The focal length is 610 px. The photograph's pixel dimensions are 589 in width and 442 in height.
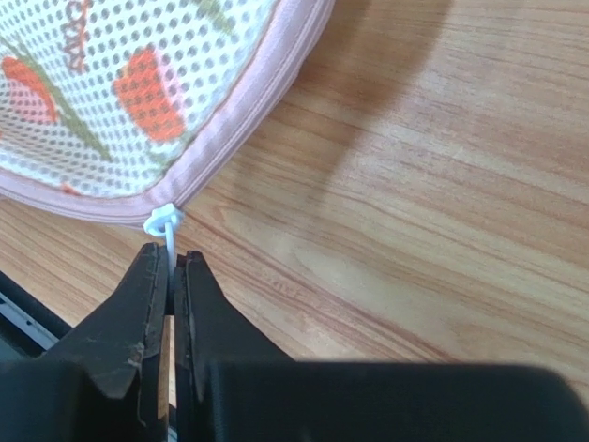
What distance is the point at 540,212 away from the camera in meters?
0.15

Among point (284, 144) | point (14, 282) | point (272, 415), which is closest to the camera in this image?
point (272, 415)

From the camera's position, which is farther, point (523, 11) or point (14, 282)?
point (14, 282)

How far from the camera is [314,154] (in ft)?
0.57

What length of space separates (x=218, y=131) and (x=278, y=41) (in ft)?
0.08

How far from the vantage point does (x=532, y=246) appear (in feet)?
0.50

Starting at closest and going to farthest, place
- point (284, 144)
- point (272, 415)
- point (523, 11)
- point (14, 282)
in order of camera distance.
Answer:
point (272, 415) < point (523, 11) < point (284, 144) < point (14, 282)

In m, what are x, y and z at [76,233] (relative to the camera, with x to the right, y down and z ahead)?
(-0.085, 0.005, 0.226)

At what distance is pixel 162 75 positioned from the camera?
0.15 meters

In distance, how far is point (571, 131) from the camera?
0.471 ft

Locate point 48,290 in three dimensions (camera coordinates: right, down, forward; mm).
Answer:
(-102, 29, 239)

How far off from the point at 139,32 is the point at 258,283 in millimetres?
84

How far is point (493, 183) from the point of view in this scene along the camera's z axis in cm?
15.3

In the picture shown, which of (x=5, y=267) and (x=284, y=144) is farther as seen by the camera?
(x=5, y=267)

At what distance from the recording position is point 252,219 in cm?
18.6

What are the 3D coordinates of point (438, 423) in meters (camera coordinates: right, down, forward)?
(0.007, 0.011, 0.034)

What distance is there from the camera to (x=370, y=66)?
161 mm

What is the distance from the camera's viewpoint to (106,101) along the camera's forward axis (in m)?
0.15

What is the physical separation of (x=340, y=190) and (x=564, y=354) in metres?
0.06

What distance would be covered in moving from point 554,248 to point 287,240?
0.224 feet

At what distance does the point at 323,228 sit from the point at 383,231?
0.02 meters

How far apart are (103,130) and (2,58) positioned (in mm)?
46

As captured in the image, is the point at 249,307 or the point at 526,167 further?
the point at 249,307
